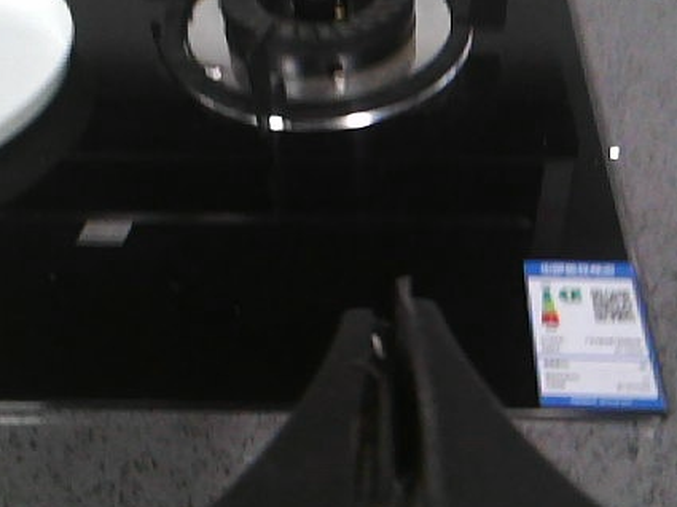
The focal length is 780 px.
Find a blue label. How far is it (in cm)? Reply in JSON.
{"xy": [593, 335], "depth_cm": 31.5}
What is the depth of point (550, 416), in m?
0.29
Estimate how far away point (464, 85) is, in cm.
42.4
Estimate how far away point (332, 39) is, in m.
0.41
